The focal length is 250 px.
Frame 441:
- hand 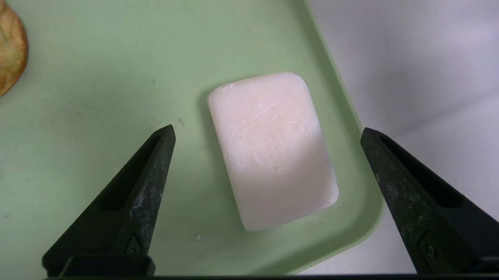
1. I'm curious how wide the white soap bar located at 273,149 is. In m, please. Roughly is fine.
0.06 m
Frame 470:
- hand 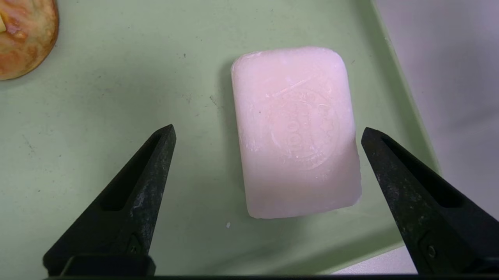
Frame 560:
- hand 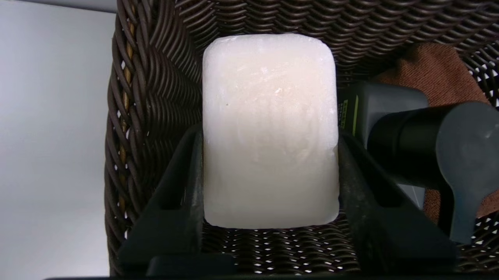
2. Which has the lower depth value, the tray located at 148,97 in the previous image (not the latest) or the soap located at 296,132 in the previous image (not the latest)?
the soap
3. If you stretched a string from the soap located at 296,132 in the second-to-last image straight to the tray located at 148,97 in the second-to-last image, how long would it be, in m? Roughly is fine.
0.09 m
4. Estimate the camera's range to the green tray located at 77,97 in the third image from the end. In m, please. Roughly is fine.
0.16 m
